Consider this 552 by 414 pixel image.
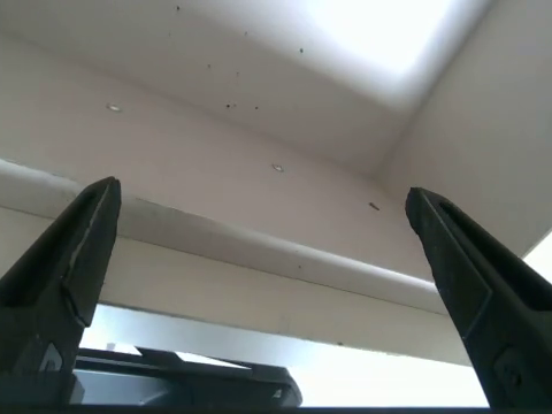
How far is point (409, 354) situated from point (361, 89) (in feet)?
0.619

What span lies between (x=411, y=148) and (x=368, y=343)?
180 millimetres

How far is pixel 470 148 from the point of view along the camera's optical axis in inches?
9.71

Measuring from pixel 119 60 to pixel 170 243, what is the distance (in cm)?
14.5

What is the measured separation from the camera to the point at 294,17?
243mm

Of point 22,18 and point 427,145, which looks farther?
point 427,145

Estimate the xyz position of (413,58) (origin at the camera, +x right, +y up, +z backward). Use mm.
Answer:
(96, 105, -275)

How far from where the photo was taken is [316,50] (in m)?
0.257

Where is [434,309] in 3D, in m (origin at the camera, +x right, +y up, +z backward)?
(0.077, -0.050, -0.191)

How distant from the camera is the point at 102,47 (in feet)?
0.730

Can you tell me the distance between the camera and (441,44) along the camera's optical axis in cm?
27.2

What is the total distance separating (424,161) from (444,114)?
0.113 ft

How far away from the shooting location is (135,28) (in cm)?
22.1

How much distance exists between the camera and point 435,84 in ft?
0.940

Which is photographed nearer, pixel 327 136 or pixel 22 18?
pixel 22 18

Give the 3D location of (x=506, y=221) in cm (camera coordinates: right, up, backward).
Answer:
(12.3, -0.8, -21.4)

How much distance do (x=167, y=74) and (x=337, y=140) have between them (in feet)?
0.445

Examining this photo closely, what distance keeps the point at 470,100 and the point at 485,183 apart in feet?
0.197

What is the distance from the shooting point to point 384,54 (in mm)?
270

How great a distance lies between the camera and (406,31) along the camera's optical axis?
26.4 cm
